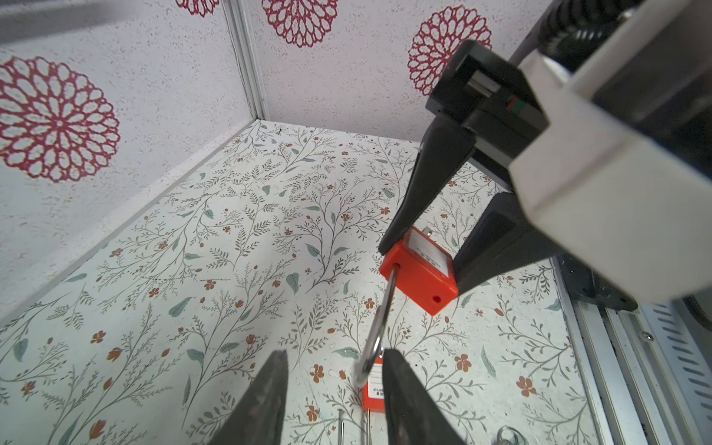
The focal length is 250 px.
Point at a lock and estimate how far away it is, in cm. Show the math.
Location: (426, 275)
Edge pixels: (393, 246), (456, 297)
Span in the image = sqrt((456 - 393)**2 + (297 - 246)**2) = 81 px
True span ~ 4.0 cm
Distance = focal length * true span / span in the image = 250 * 4.0 / 81 = 12.3 cm
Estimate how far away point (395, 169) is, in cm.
55.0
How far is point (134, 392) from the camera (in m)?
0.28
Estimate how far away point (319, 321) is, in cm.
32.8
